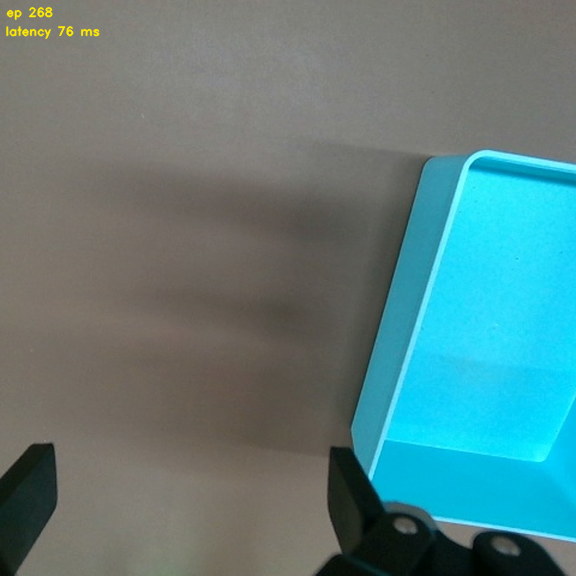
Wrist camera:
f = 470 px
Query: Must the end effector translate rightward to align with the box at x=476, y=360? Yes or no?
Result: Yes.
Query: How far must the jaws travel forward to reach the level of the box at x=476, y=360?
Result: 11.9 inches.
